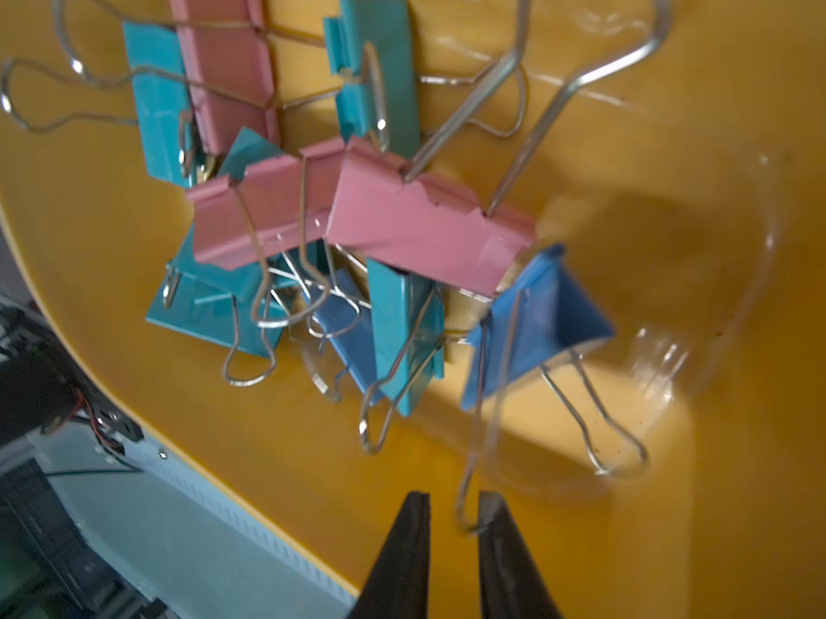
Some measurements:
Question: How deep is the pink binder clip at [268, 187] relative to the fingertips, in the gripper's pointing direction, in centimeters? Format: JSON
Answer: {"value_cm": 5.3}

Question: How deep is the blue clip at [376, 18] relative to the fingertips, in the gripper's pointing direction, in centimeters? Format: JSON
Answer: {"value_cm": 5.4}

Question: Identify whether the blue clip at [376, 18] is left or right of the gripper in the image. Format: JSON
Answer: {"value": "left"}

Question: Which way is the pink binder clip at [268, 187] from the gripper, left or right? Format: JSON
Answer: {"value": "left"}

